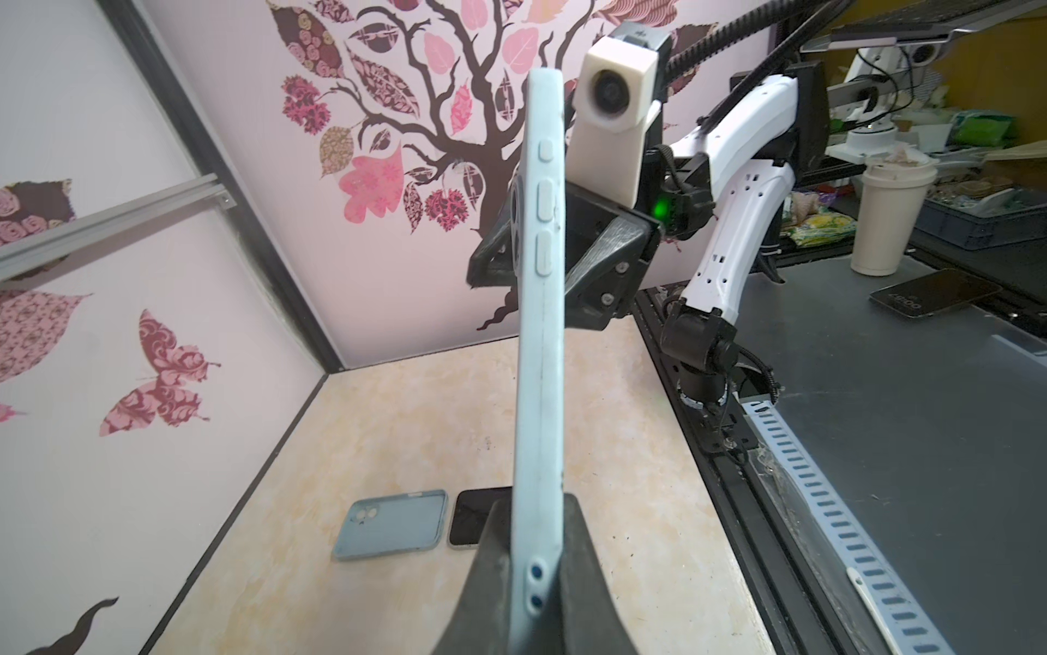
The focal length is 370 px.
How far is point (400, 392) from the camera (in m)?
0.746
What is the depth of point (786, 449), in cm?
46.8
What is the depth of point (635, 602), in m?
0.378
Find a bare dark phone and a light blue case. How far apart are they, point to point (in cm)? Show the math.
Bare dark phone: pixel (474, 503), depth ~ 50.2 cm
Light blue case: pixel (394, 524), depth ~ 51.0 cm
Offset across the image ~ 11.7 cm
Depth offset = 51.0 - 50.2 = 0.8 cm
Total distance = sqrt(offset across the image**2 + depth offset**2) = sqrt(11.7**2 + 0.8**2) = 11.7 cm
